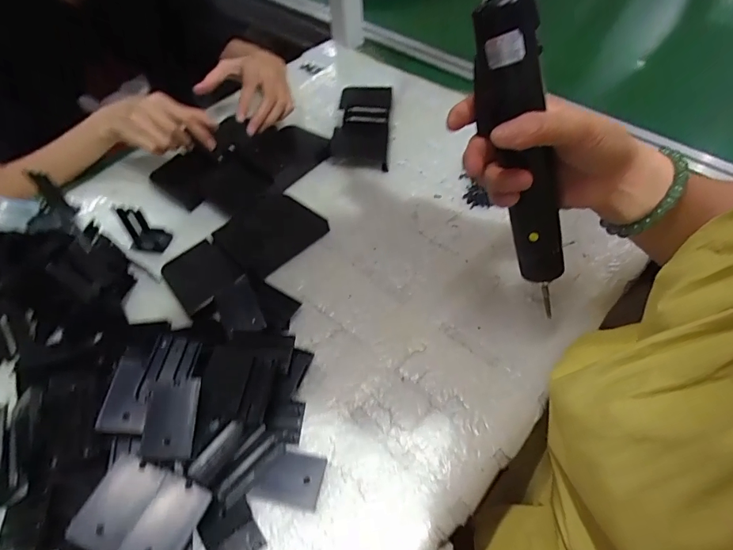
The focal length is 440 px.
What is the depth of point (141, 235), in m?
0.452
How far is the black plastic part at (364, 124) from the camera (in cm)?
58.0
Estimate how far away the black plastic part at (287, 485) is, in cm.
32.5
